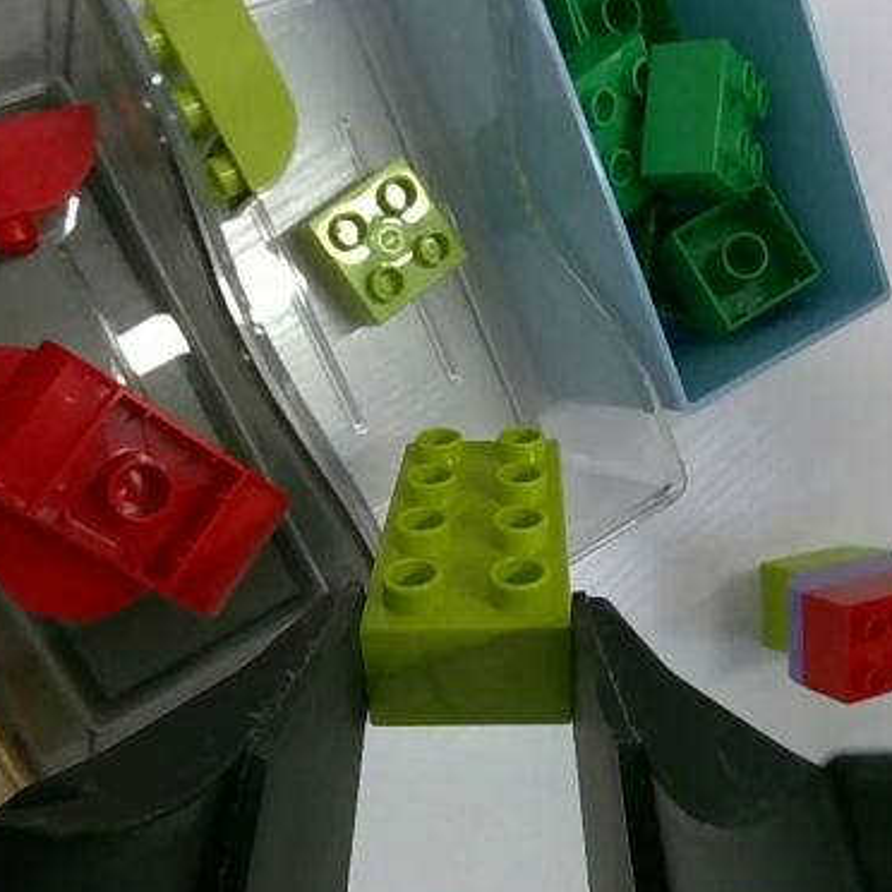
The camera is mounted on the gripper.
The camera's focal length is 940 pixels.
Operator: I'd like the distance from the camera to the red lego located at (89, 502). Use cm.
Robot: 18.9
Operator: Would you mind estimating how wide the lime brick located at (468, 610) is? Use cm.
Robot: 3.0
